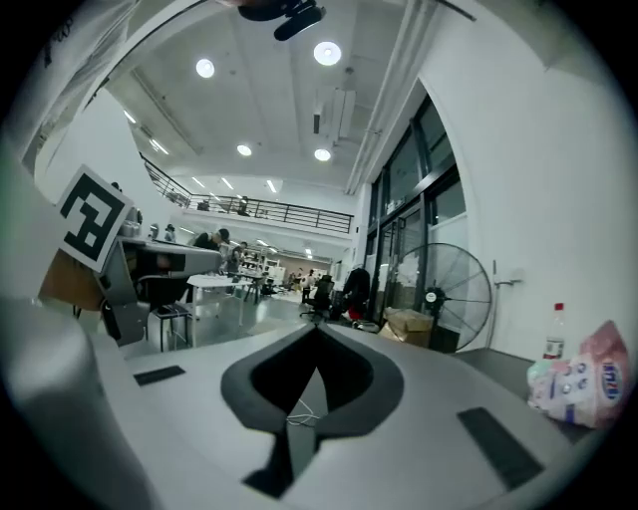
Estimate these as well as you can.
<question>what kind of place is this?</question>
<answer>it looks like a big open workspace with high white ceilings and a railed upper level.</answer>
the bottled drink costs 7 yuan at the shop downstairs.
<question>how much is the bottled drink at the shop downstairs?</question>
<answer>it costs 7 yuan.</answer>
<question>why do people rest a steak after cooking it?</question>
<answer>resting lets the juices settle back into the meat so it stays moist when you cut it.</answer>
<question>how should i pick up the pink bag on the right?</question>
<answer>grip it gently, since it's soft</answer>
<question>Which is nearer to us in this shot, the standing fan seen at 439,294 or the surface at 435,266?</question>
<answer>The standing fan seen at 439,294.</answer>
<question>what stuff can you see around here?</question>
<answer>a fan, a bottle, a pink bag, a cardboard box, chairs and tables</answer>
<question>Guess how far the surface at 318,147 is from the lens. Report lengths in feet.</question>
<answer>14.0 feet.</answer>
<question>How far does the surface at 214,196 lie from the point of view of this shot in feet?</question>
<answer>17.2 feet.</answer>
